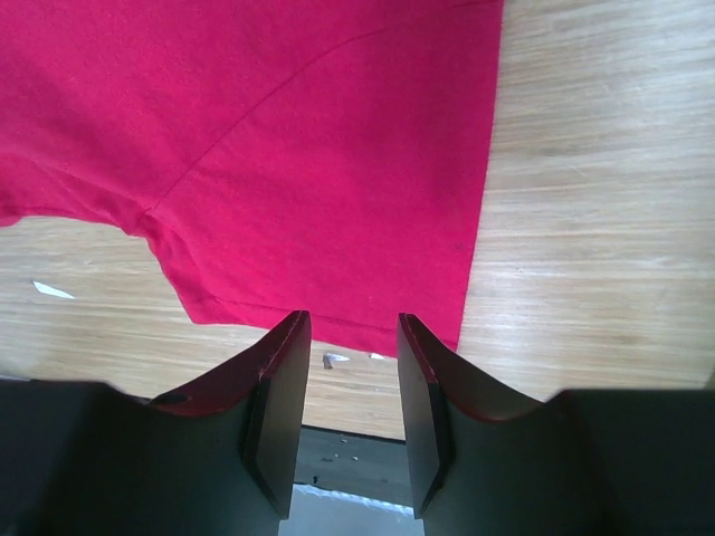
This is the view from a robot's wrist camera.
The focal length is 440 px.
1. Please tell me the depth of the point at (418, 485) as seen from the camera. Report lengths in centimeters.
9.7 centimeters.
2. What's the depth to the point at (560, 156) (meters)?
0.150 meters.
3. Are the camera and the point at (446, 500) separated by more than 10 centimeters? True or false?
False.
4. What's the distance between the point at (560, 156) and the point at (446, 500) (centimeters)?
12.2 centimeters.
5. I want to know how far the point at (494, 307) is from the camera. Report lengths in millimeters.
207 millimeters.
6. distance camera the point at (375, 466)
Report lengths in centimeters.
36.2 centimeters.
